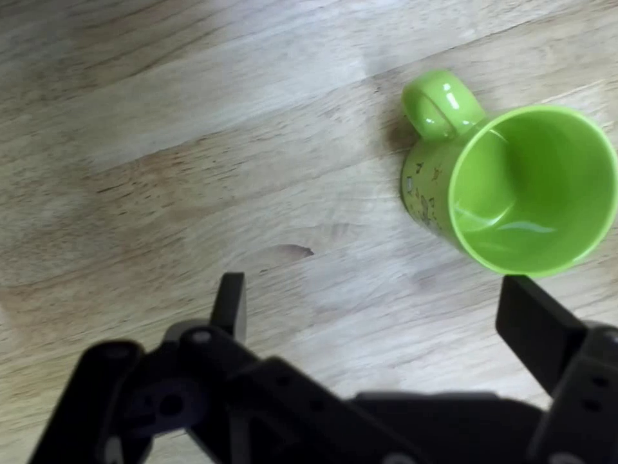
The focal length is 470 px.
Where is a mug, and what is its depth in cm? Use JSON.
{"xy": [511, 178], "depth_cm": 31.4}
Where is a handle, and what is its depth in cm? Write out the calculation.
Location: (442, 108)
Edges: (412, 124), (466, 87)
Apparent size = √((466 - 412)² + (124 - 87)²) = 65 px
Actual size ≈ 3.7 cm
Depth = focal length × actual size / apparent size = 470 × 3.7 / 65 = 26.8 cm
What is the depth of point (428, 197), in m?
0.26
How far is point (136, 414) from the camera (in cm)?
11.0
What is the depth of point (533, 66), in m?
0.31
